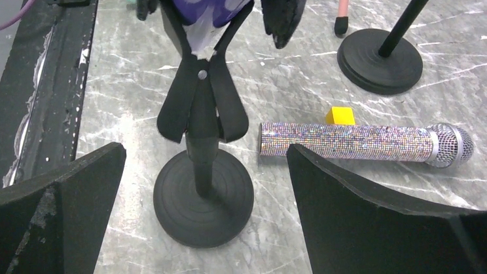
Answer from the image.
Q1. Does the black rail seen at (55,90) appear on the left or right relative to the tool tip?
A1. left

Q2. what's the forward distance to the black stand seen at (200,107) from the fingertips along the tool axis
In inches, please. Number only.
A2. 0.9

Q3. How far ahead of the fingertips, along the approach axis, is the glittery copper microphone seen at (351,141) in inches? Number only.
A3. 3.8

Q4. Distance from the jaw tips to the black rail seen at (55,90) along the approach axis in inches? Number only.
A4. 7.8

Q5. Do we move right or left to line up with the glittery copper microphone seen at (351,141)?
A5. right

